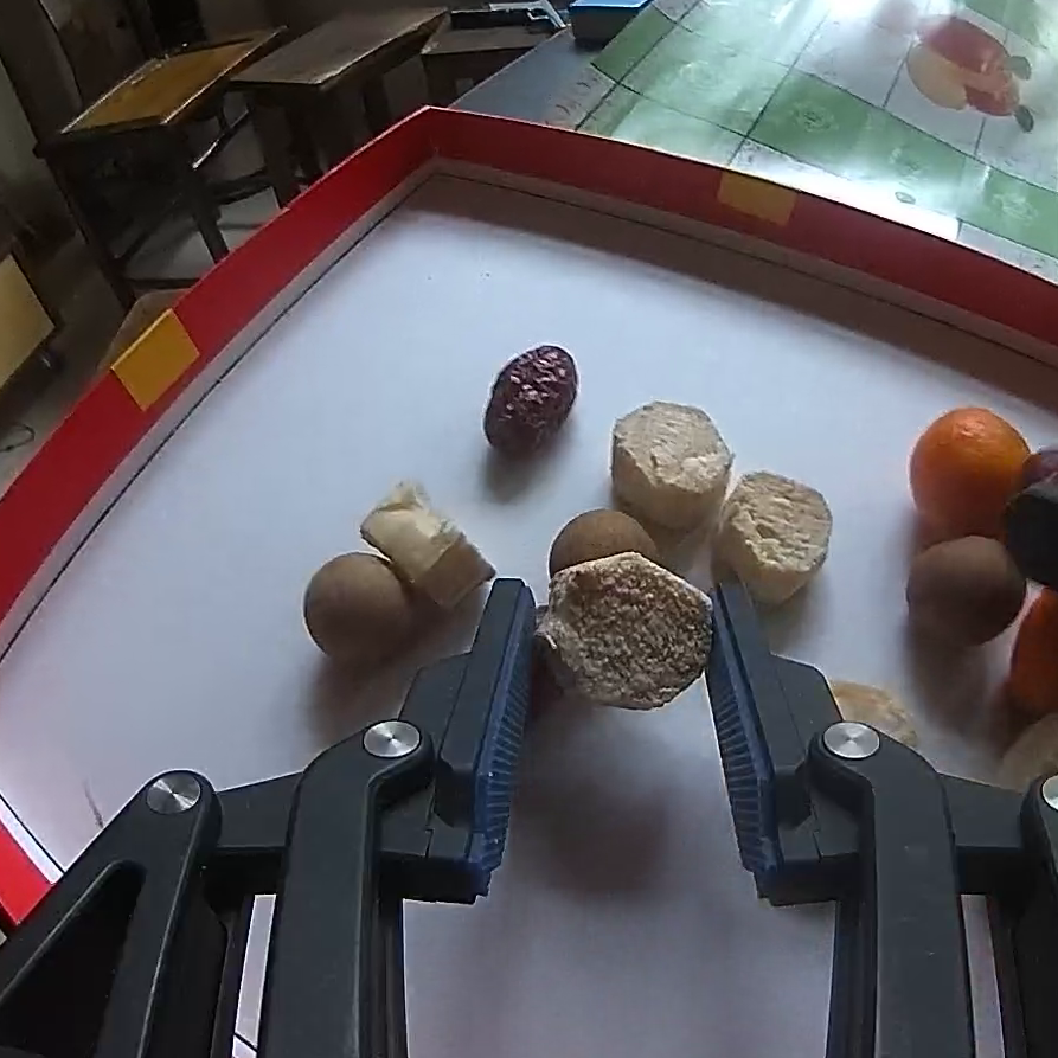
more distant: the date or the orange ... the date
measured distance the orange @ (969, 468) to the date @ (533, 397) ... 10 cm
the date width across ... 2 cm
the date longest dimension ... 3 cm
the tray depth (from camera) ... 16 cm
